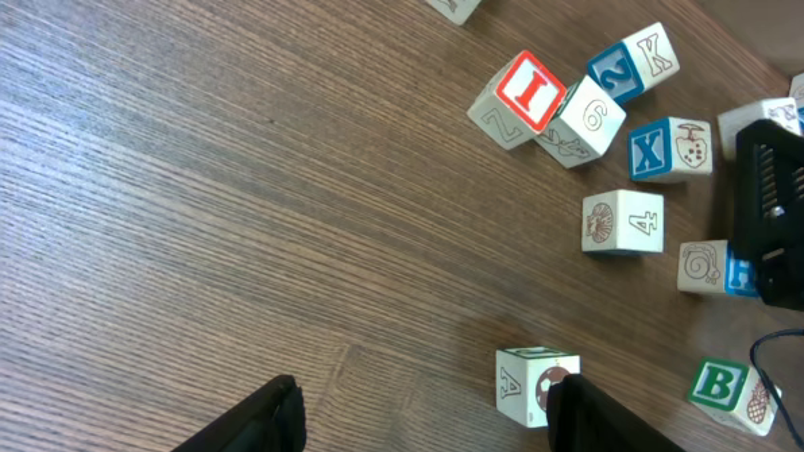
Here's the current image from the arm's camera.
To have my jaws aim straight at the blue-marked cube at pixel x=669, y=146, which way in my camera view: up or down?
It's up.

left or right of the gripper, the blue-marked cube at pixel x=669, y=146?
The answer is right.

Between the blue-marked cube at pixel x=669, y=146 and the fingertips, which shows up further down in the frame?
In the frame, the fingertips appear further down.

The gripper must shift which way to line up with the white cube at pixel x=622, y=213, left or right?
Right, judging by the image.

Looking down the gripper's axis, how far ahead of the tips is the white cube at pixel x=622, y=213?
13.2 cm in the pointing direction.

